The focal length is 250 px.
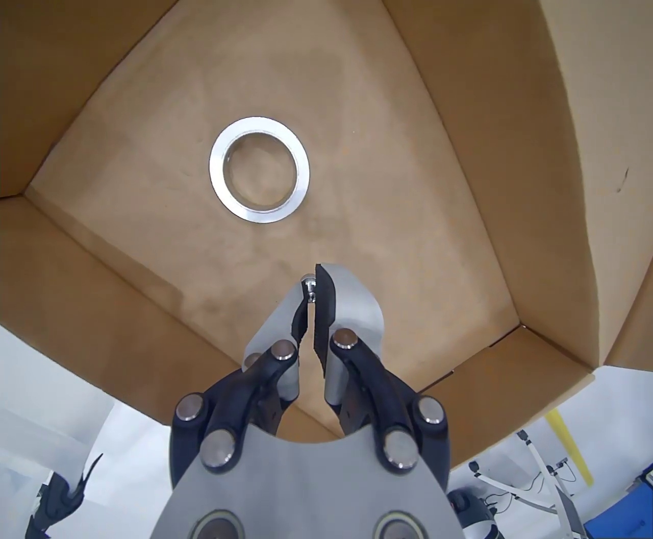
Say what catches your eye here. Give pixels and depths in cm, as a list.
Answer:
- small metal stud [308,284]: 12.3 cm

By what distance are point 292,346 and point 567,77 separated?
13.0 centimetres

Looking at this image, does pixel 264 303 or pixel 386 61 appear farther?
pixel 264 303

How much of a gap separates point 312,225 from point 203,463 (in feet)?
0.400

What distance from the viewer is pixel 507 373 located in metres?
0.194

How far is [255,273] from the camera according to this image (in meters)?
0.158

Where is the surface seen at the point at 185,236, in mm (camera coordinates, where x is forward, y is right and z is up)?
(142, -80, 16)

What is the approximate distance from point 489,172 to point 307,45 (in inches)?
4.54

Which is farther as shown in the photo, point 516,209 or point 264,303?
point 264,303

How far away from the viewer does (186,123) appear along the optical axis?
12.0 cm

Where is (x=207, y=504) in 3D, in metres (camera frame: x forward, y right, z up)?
(0.046, -0.023, -0.048)

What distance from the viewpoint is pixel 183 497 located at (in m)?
0.047

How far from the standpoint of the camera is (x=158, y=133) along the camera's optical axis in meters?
0.120

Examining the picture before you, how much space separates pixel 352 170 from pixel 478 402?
205 millimetres

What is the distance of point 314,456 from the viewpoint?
2.16 inches

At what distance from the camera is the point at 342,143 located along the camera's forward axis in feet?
0.442

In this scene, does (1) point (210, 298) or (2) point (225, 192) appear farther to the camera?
(1) point (210, 298)

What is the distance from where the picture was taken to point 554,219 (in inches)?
4.42
